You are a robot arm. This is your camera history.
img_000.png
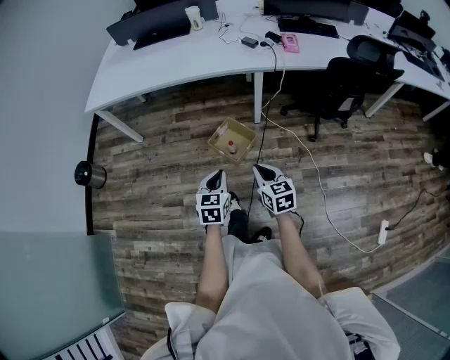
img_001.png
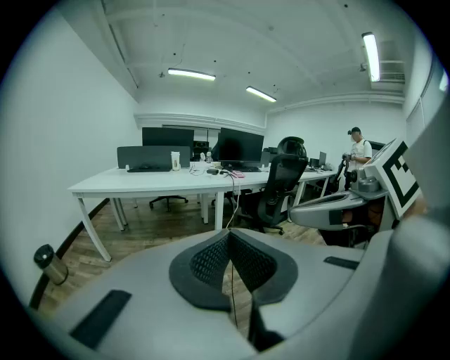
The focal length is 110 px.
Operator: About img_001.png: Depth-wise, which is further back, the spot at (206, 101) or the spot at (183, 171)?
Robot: spot at (206, 101)
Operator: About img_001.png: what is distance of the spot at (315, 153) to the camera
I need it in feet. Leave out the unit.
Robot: 9.1
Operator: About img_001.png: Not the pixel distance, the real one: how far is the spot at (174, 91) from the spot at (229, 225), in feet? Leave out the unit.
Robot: 13.9
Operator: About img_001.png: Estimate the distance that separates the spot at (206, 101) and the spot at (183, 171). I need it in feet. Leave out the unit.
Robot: 11.7
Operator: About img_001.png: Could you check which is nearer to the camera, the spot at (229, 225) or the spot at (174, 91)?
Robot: spot at (229, 225)
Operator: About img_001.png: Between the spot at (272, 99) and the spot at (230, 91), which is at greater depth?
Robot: spot at (230, 91)
